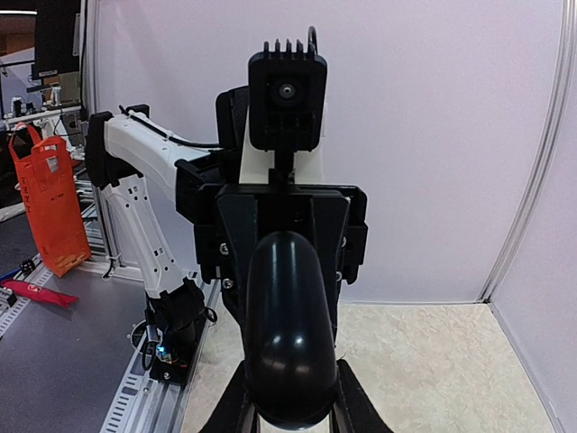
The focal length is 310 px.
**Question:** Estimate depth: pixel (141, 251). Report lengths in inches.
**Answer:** Roughly 17.1 inches.

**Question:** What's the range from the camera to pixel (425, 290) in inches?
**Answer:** Somewhere near 29.1 inches.

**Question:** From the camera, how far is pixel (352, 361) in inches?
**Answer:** Somewhere near 21.2 inches.

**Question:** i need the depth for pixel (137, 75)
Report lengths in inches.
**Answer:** The camera is 20.3 inches from pixel (137, 75).

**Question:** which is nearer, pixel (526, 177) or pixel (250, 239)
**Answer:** Pixel (250, 239), I think.

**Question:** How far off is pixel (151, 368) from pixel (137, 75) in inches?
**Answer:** That's roughly 21.9 inches.

